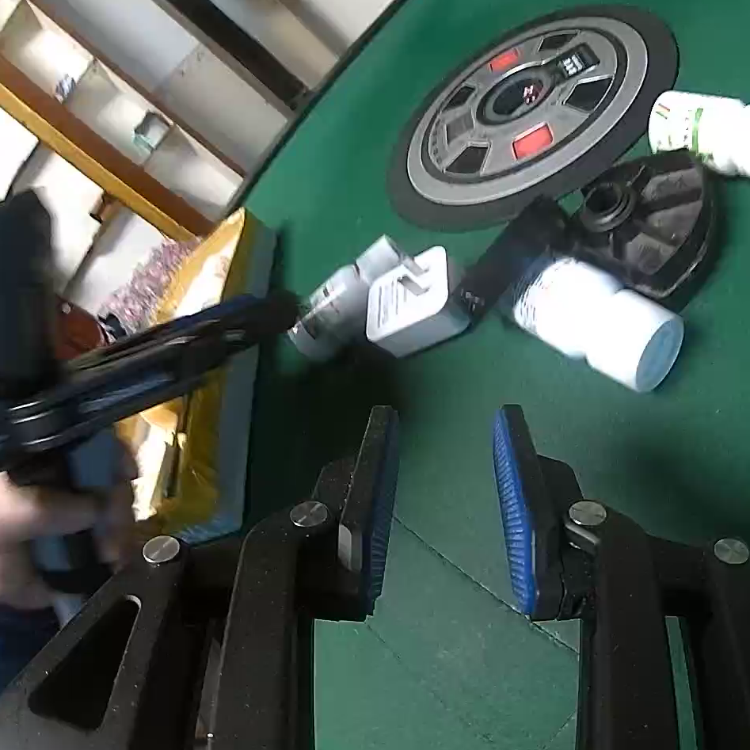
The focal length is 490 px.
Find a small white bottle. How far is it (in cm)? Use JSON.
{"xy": [569, 304], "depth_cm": 17.5}
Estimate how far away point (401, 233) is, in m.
0.321
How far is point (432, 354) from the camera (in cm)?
24.5
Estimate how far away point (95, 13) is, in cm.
143.2
